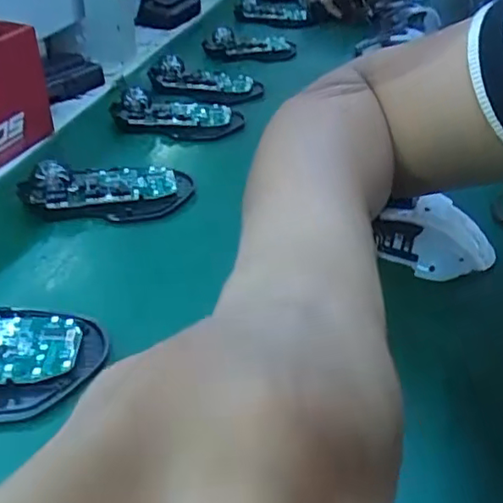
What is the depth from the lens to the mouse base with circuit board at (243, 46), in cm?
73.1
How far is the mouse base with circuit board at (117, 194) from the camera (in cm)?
42.9
